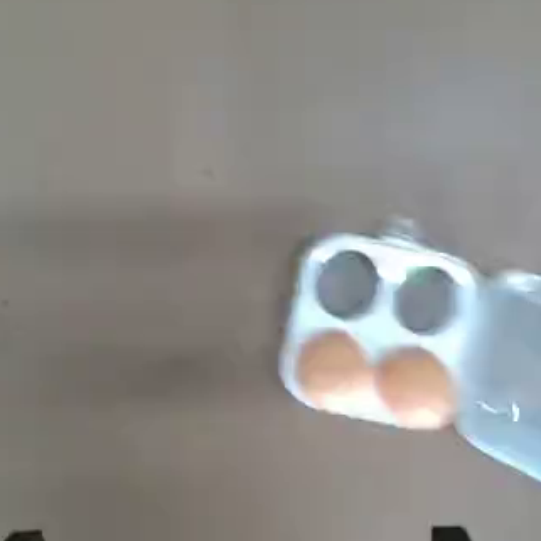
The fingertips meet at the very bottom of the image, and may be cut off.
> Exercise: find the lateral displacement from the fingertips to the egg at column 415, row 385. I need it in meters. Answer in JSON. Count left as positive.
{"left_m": -0.082}
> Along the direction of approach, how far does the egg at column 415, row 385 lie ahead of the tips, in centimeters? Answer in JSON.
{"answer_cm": 20.5}
